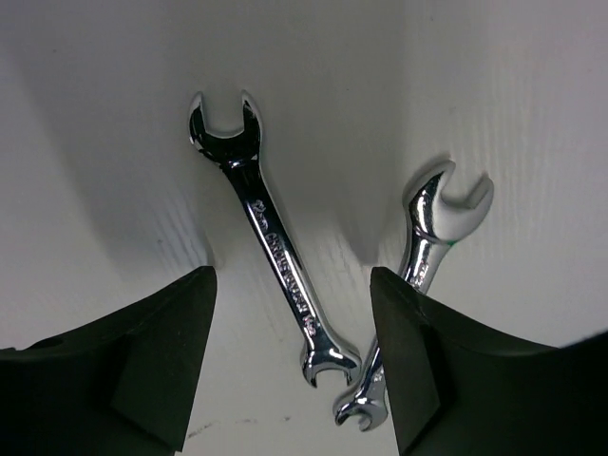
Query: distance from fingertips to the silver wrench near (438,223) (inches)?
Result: 2.4 in.
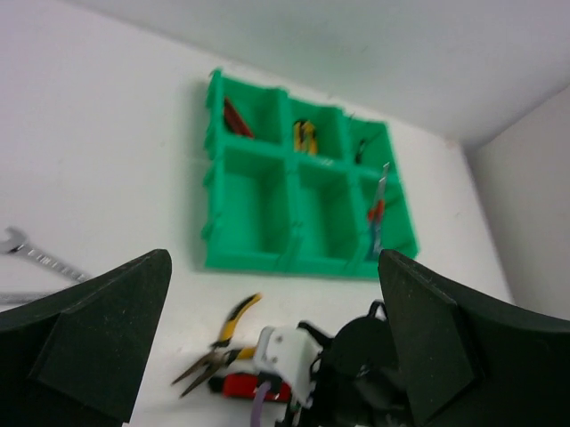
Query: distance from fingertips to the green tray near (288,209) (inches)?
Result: 14.2 in.
